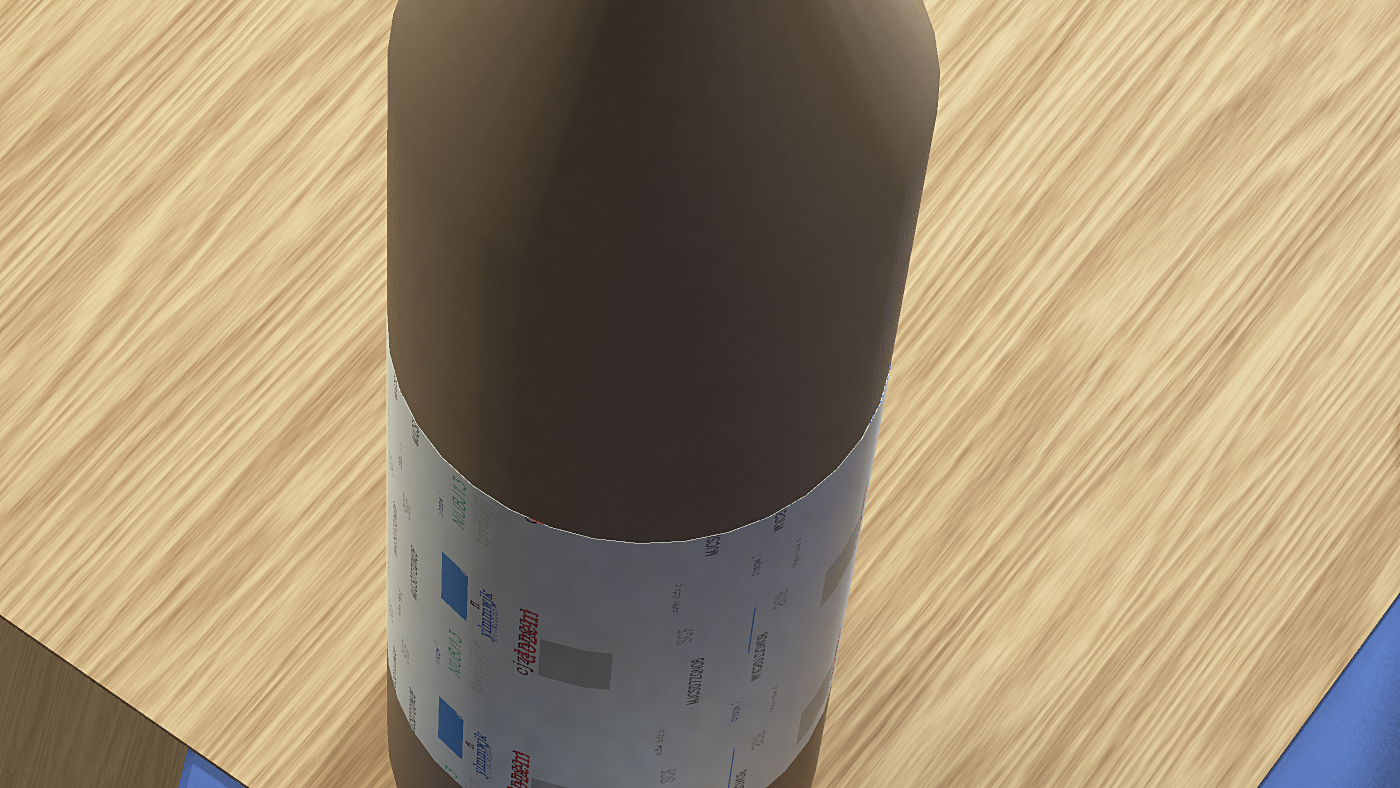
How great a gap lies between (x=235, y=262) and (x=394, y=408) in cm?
19.2

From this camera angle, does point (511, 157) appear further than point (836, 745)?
No

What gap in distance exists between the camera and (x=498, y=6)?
675 mm

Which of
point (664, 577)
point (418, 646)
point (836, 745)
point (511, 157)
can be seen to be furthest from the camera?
point (836, 745)

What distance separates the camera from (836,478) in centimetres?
76.2

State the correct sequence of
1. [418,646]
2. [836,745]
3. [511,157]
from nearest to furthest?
[511,157], [418,646], [836,745]

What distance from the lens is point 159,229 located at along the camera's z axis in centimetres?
96.0

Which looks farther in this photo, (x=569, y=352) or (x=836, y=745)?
(x=836, y=745)

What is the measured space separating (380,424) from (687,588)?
0.616 feet

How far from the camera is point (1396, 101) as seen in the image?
99.8 cm

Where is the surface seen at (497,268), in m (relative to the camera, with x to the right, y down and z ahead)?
(-0.032, -0.020, 0.692)

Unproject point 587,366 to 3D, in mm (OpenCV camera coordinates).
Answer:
(-18, -4, 703)

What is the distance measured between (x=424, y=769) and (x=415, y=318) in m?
0.157

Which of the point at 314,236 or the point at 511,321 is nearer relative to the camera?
the point at 511,321

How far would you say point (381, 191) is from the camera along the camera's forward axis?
3.179ft

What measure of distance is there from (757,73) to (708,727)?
183 mm

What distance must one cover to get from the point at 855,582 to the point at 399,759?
0.353 ft

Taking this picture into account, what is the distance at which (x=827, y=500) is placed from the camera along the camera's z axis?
76.6cm

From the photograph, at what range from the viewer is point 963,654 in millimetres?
918

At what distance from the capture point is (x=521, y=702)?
80.7 centimetres

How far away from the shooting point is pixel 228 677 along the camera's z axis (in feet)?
2.969

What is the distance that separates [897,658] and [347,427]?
126mm

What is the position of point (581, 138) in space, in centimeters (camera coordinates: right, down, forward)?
(-1.8, -3.9, 67.2)
